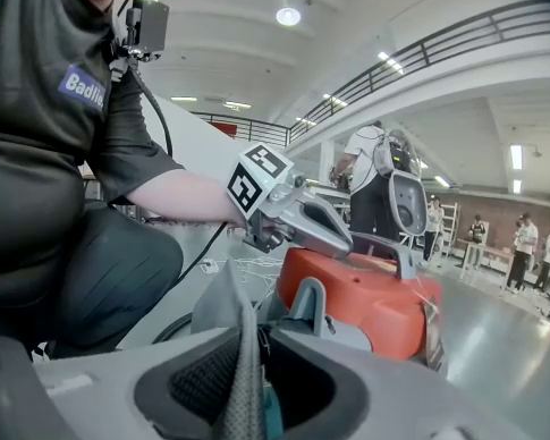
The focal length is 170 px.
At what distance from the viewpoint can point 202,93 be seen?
6.378 m

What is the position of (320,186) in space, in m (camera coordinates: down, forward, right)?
(-0.327, 1.649, 0.440)

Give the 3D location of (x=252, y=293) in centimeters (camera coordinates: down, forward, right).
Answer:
(42.5, 92.3, -12.8)

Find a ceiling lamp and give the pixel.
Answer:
(288, 17)

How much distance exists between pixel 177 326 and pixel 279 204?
24.55 inches

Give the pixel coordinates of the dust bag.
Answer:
(237, 429)

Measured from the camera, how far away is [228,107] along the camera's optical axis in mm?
7388

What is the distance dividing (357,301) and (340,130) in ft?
14.346

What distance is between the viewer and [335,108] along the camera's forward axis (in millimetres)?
4419

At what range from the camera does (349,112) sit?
3.267 m

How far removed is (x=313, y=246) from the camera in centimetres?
23.6

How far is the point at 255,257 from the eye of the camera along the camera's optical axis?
5.444ft

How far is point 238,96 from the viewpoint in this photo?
6765 mm

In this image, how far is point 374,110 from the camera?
2.769m
